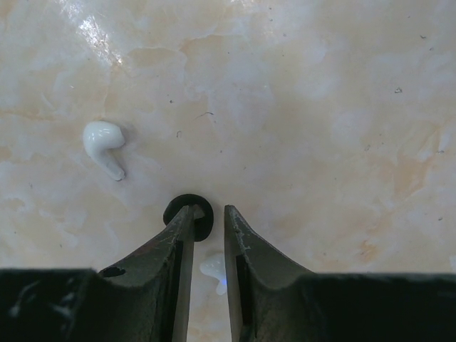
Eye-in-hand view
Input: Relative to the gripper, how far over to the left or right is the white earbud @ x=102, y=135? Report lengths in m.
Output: 0.048 m to the left.
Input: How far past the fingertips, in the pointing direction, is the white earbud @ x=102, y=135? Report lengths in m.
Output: 0.023 m.
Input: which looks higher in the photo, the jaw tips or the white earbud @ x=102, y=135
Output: The white earbud @ x=102, y=135.
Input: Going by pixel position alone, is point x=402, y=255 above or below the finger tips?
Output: Below.
